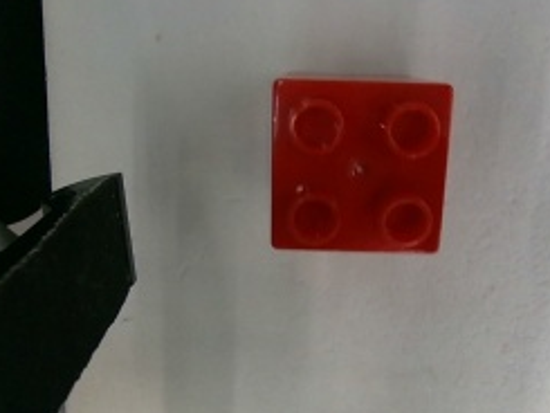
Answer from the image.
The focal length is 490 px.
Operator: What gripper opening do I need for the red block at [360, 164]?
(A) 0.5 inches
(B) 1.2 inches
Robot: (B)
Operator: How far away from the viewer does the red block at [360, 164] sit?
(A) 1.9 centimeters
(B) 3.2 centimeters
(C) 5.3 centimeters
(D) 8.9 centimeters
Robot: (D)
